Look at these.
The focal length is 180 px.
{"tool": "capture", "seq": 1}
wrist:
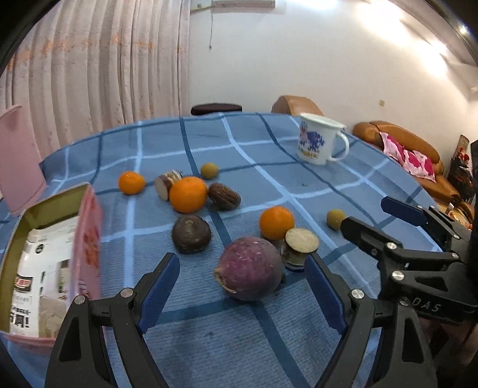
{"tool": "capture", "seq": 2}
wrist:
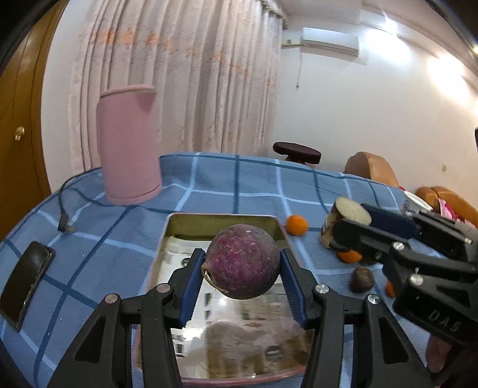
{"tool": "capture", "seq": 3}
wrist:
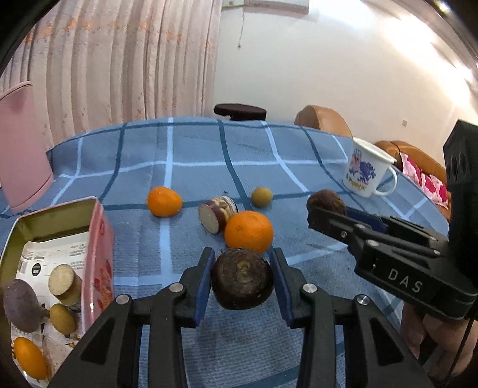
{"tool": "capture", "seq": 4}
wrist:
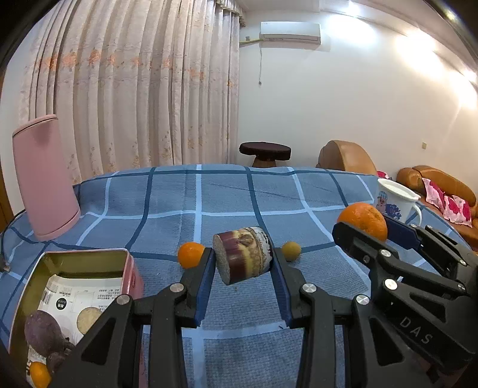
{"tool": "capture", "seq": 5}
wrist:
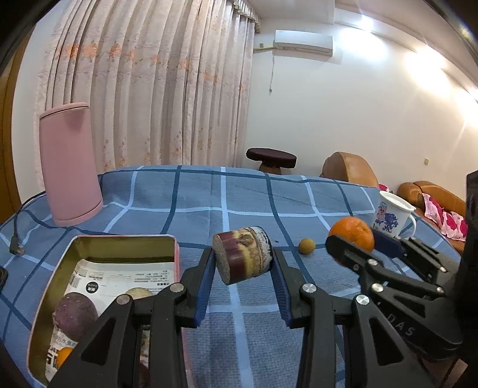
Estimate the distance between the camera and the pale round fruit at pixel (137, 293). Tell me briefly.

About 14.0 cm.

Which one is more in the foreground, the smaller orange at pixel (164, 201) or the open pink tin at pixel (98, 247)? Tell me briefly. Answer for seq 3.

The open pink tin, it seems.

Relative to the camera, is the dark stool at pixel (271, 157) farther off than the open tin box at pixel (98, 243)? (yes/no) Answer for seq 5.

Yes

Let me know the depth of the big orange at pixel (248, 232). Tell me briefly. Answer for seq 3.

Roughly 16.2 cm.

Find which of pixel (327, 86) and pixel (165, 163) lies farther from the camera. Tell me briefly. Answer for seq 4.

That's pixel (327, 86).

